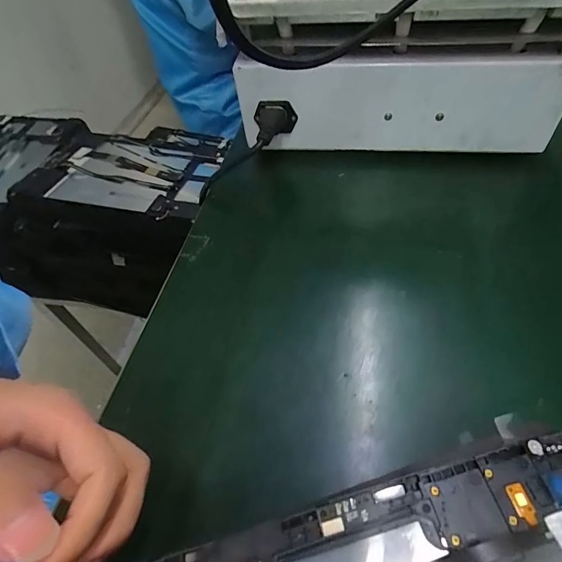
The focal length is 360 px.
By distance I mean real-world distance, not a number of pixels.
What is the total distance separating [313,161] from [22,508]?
0.351m

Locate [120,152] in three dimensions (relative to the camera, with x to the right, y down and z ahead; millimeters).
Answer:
(-219, -177, 496)

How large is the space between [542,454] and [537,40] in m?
0.311

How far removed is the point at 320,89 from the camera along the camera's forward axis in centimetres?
31.7

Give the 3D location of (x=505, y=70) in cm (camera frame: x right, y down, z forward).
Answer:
(18.5, -17.4, 27.5)

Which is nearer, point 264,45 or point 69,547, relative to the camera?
point 69,547

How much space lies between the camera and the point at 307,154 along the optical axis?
38.2 centimetres

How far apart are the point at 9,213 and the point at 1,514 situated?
420 millimetres

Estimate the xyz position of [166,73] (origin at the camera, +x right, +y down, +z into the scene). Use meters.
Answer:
(-0.260, -0.474, 0.806)

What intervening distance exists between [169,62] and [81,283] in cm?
55.0

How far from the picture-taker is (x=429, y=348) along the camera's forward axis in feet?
1.711

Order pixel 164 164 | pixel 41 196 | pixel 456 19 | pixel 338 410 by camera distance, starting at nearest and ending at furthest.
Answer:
pixel 338 410, pixel 456 19, pixel 41 196, pixel 164 164

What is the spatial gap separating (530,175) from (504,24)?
0.488ft

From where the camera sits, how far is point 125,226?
1.398 feet

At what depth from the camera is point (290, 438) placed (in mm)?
222

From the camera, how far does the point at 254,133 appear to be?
0.383m

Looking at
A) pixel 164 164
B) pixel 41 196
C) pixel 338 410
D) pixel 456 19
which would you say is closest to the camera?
pixel 338 410

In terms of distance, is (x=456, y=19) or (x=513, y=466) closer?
(x=513, y=466)

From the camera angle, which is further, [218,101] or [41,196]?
[218,101]

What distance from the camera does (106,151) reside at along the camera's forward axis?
50.3 centimetres

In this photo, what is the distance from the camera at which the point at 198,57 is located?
72.3 centimetres

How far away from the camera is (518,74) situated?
0.275 meters

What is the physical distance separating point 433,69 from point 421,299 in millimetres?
301
